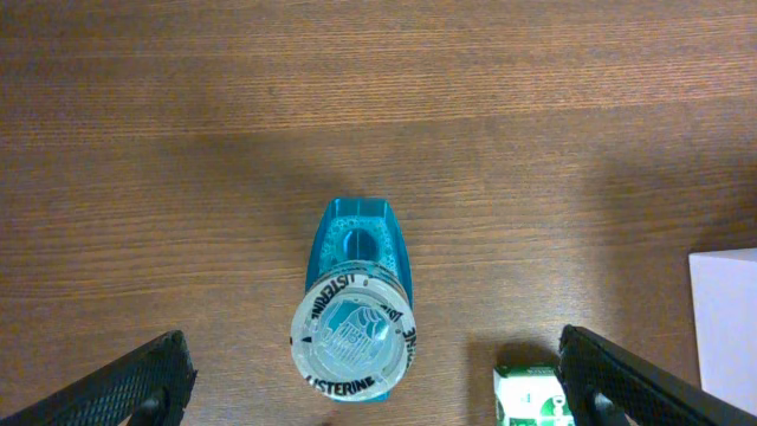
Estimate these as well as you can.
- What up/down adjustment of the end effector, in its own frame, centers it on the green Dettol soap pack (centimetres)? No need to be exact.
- 14 cm down.
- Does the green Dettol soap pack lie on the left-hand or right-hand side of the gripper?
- Right.
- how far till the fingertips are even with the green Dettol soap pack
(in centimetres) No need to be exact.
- 9 cm.
